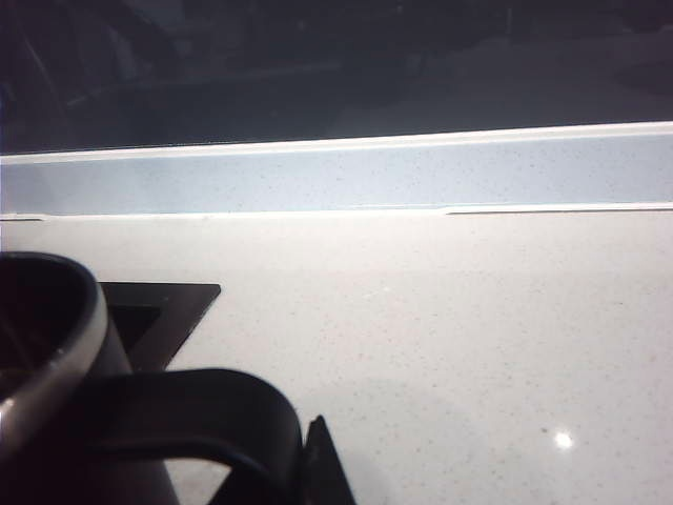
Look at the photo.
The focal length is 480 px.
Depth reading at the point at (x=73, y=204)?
0.426m
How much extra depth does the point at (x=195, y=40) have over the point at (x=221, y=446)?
0.289m
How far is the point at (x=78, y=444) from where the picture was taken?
0.069m
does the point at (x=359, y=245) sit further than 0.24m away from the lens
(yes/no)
yes
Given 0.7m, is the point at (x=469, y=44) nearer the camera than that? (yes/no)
yes
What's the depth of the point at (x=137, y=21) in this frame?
0.356m
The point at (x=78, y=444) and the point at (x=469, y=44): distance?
0.334m
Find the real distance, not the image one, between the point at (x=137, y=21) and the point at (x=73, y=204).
0.170m
